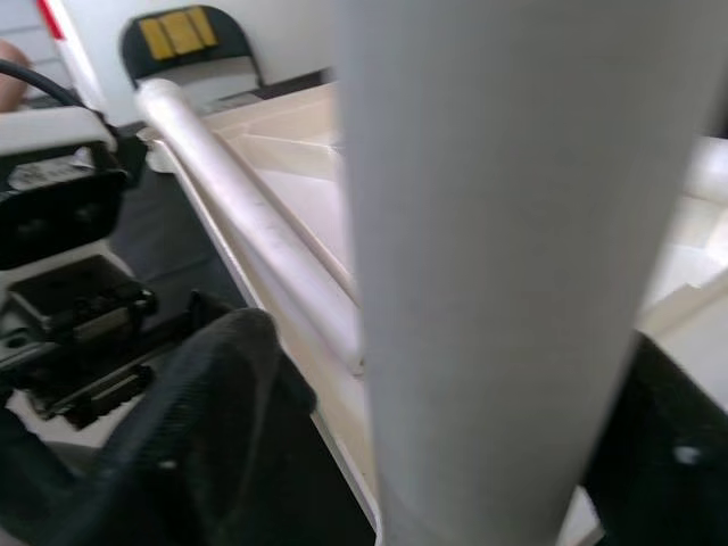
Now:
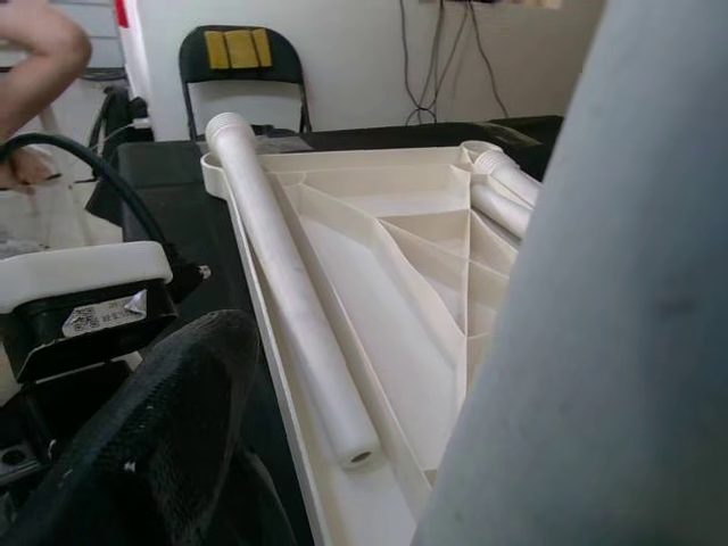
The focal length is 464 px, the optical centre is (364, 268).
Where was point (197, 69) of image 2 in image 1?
[142, 64]
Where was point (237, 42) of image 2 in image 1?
[175, 26]
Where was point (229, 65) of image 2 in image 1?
[173, 51]
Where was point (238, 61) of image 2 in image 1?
[181, 46]
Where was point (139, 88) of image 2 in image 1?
[92, 100]
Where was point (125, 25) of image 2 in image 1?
[62, 38]
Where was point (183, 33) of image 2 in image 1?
[119, 29]
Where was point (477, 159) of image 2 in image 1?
hidden
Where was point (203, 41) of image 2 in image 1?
[140, 32]
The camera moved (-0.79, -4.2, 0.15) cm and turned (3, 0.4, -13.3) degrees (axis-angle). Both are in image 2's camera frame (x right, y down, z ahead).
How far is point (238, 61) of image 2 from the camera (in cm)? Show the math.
In image 1: (181, 46)
Lens distortion: small
Corrected for the turn = (181, 46) rotated by (-3, -0.4, 13.3) degrees = (234, 39)
Shift in y = 39 − 61 = -22 px
Pixels from centre = 39 − 268 = -229 px
Depth = (focal length × move down − pixels from centre × move ahead) ÷ shift = (464 × (-4.2) − (-229) × 0.15) ÷ (-22) = (-1948.8 − (-34.35)) ÷ (-22) = -1914.45 ÷ (-22) = 87.0 cm
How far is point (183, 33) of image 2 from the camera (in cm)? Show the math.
In image 1: (119, 29)
Lens distortion: small
Corrected for the turn = (119, 29) rotated by (-3, -0.4, 13.3) degrees = (179, 10)
Shift in y = 10 − 33 = -23 px
Pixels from centre = 10 − 268 = -258 px
Depth = (focal length × move down − pixels from centre × move ahead) ÷ shift = (464 × (-4.2) − (-258) × 0.15) ÷ (-23) = (-1948.8 − (-38.7)) ÷ (-23) = -1910.1 ÷ (-23) = 83.0 cm
